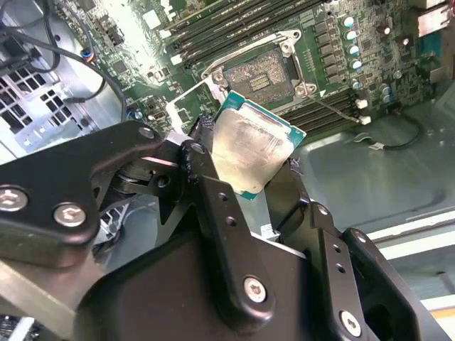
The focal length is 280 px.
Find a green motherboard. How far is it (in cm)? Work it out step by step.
Position in the image: (351, 51)
Edge pixels: (102, 68), (421, 68)
Apparent size = 421 − 102 = 319 px
True size ≈ 31.5 cm
Distance = focal length × true size ÷ apparent size = 280 × 31.5 ÷ 319 = 27.6 cm
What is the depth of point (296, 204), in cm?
12.5
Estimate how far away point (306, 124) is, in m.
0.31
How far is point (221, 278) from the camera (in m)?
0.06
